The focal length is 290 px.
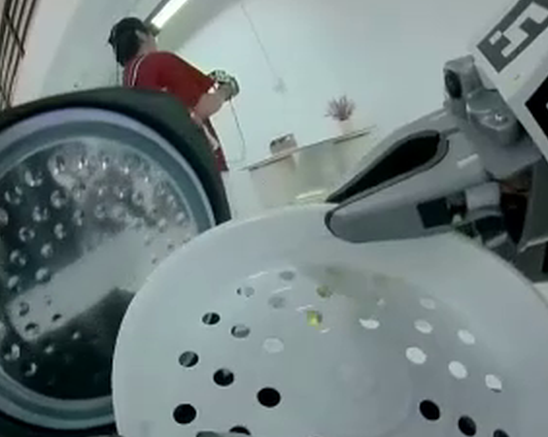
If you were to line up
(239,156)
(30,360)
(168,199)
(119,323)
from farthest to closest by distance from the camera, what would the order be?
(239,156)
(168,199)
(119,323)
(30,360)

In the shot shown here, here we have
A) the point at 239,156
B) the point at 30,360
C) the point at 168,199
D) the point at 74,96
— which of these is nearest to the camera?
the point at 30,360

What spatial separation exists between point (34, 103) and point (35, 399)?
0.19 m

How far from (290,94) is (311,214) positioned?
2.62 m

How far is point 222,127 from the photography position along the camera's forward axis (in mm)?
3057

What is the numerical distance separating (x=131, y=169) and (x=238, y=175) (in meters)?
3.01

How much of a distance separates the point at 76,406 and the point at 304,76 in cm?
271.1

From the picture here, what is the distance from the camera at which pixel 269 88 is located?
2682mm

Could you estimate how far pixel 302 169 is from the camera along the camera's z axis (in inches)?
100.17

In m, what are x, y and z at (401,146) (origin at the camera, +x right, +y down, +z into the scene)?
(0.096, -0.055, 0.235)

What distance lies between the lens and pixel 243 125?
2.94 m

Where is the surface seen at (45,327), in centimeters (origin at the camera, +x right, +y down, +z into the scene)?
(-14.0, 6.5, 13.6)

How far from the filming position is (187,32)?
110.20 inches

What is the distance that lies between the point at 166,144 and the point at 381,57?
7.847 ft

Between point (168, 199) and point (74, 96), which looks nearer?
point (74, 96)

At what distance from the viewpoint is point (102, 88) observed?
16.9cm

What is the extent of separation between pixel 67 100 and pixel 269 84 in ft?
9.01

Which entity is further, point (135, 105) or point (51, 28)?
point (51, 28)

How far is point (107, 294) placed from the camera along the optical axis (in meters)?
0.18

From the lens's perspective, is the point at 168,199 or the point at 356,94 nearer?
the point at 168,199

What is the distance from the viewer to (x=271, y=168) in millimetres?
2424

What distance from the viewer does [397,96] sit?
220.4 cm

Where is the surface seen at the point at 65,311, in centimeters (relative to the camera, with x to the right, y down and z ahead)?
(-13.3, 5.7, 15.0)
